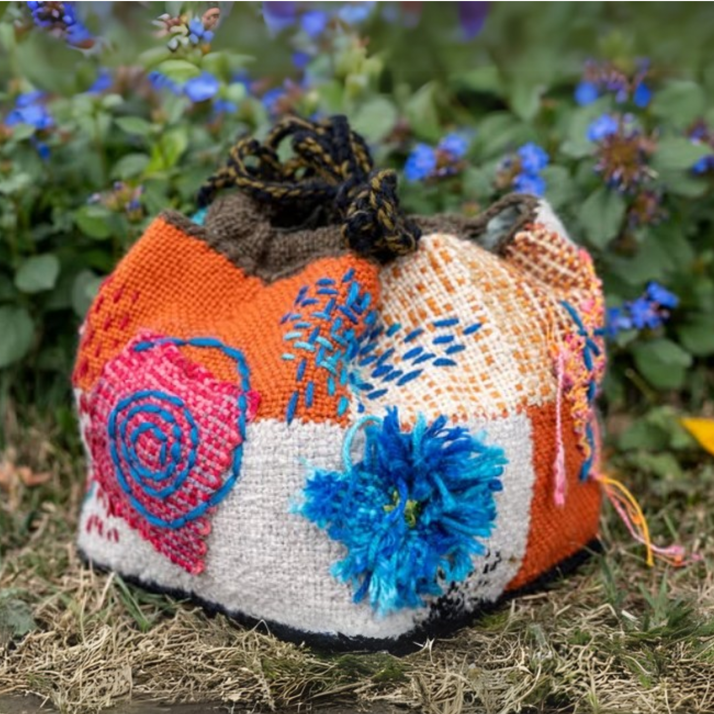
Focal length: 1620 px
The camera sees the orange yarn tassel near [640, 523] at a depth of 98.8 centimetres.
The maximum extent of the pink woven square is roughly 12.7 centimetres.
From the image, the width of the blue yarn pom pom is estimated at 9.9 centimetres.
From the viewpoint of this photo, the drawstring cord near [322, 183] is 93.5 centimetres away.
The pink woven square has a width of 8.2 centimetres.
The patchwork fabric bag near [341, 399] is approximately 28.6 centimetres in width.
